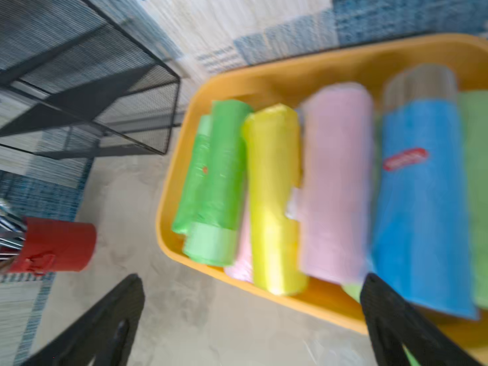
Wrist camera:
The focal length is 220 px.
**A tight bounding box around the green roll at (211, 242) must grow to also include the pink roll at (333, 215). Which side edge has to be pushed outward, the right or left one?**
right

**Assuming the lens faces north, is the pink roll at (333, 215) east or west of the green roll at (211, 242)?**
east

